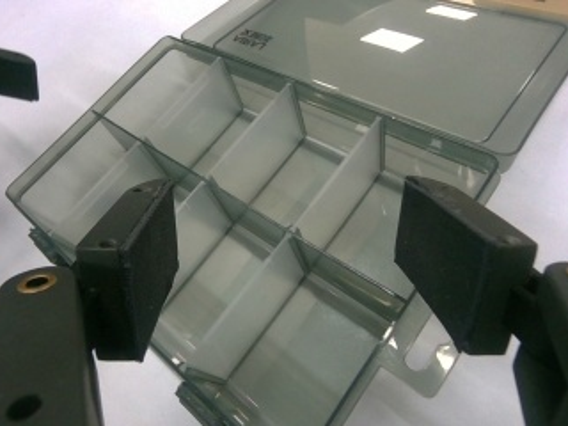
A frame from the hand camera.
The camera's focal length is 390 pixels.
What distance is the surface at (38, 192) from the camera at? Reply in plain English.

Relative to the camera, the surface at (38, 192) sits at a depth of 20.2 cm.

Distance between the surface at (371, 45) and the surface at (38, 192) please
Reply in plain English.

The actual distance between the surface at (371, 45) and the surface at (38, 192) is close to 21.5 cm.

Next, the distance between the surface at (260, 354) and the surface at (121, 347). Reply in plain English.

The distance from the surface at (260, 354) to the surface at (121, 347) is 10.4 cm.

